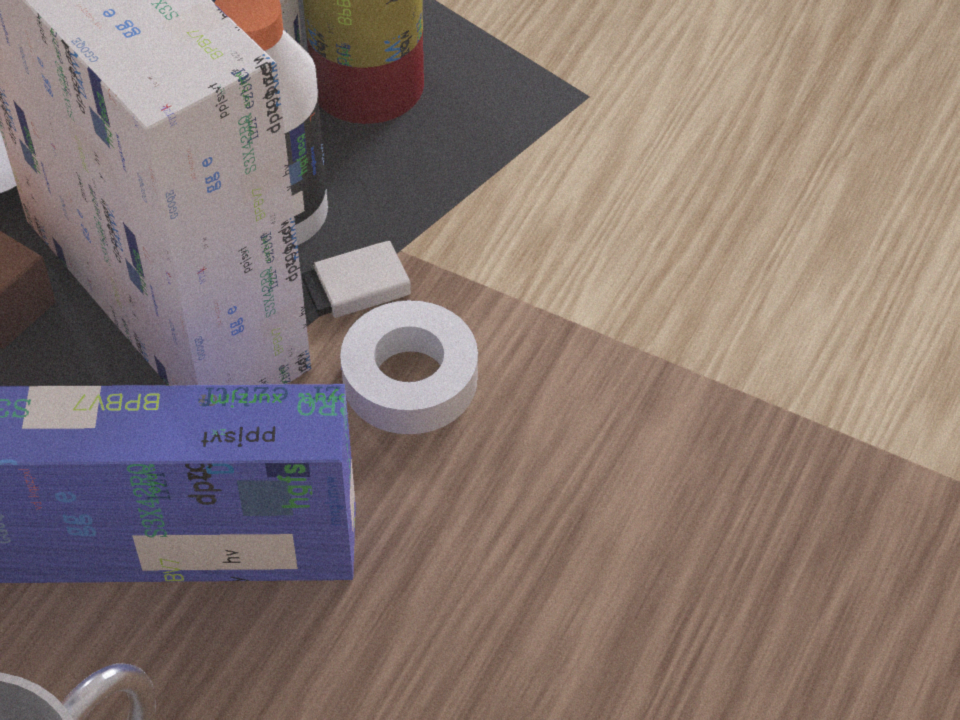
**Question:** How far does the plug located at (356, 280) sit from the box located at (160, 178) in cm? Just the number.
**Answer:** 18.7

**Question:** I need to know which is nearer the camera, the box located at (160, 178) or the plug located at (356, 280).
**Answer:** box

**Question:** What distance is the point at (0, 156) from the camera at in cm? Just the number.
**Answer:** 87.9

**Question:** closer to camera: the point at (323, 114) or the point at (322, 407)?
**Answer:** point at (322, 407)

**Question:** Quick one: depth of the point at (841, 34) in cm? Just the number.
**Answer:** 198.0

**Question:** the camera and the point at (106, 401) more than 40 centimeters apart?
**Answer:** Yes.

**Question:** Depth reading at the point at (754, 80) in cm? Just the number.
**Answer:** 193.3

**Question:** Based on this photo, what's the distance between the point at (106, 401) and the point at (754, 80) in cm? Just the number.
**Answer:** 137.1

